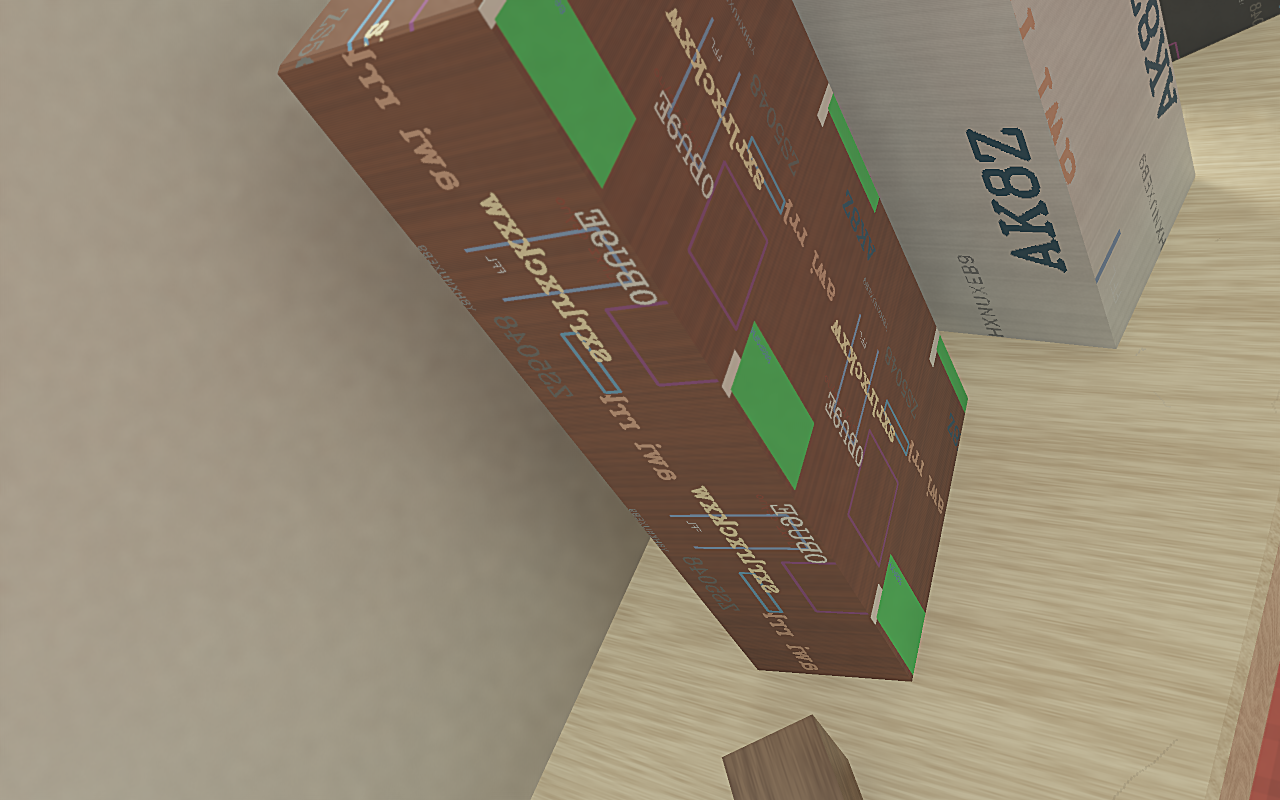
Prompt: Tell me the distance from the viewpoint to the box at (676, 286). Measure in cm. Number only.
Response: 19.0

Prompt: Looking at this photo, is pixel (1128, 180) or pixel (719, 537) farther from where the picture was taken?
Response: pixel (1128, 180)

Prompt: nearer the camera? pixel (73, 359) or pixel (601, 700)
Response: pixel (73, 359)

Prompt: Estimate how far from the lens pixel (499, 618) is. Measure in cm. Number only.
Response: 28.7

